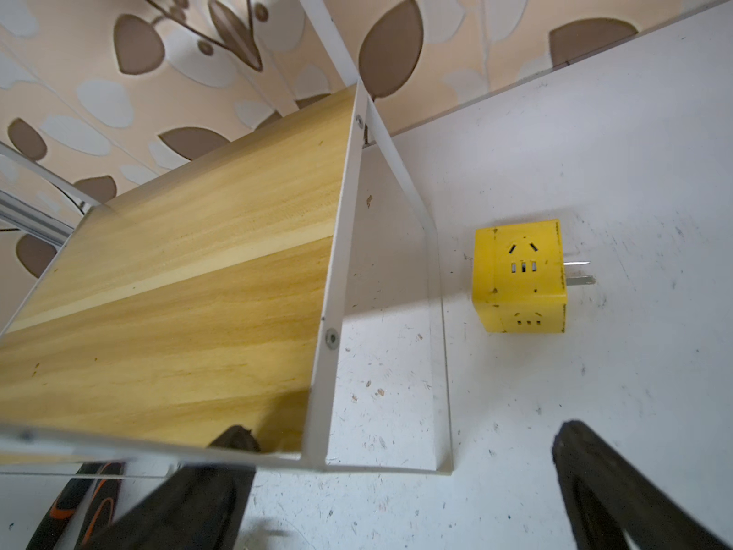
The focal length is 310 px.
What depth would a depth sensor at the camera report for point <233, 310>?
15.1cm.
Please report the distance between the lens and point <681, 174>.
22.5cm, roughly.
Between point <216, 378> and point <682, 136>, what's closest to the camera?
The nearer one is point <216, 378>.
How far does the camera sit from point <562, 328>?
Somewhere near 20.8cm.
Point <562, 328> from point <681, 174>, distance?
About 16.6cm, straight-line.
